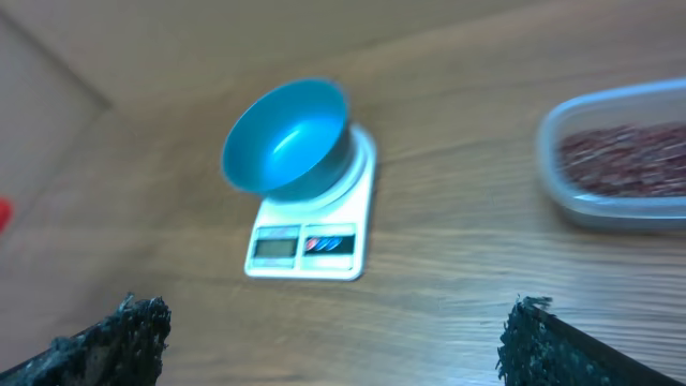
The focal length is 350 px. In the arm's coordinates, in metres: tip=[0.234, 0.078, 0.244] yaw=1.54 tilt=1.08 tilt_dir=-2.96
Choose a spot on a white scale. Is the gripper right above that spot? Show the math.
White scale: pixel (308, 239)
Spot straight below the gripper: below the picture
Error right in the picture ≈ -0.139 m
Error up in the picture ≈ 0.164 m
Picture right, in the arm's axes = (cos(yaw), sin(yaw)) = (cos(1.54), sin(1.54)) = (0.031, 1.000)
Picture up, in the arm's axes = (-sin(yaw), cos(yaw)) = (-1.000, 0.031)
Move = error right × picture right + error up × picture up = -0.139 × (0.031, 1.000) + 0.164 × (-1.000, 0.031) = (-0.168, -0.134) m
Target = tip + move = (0.234, 0.078) + (-0.168, -0.134) = (0.066, -0.056) m
Length of the move = √((-0.168)² + (-0.134)²) = 0.215 m
Lined up (within 0.02 m)? 0.215 ≥ 0.02, so no
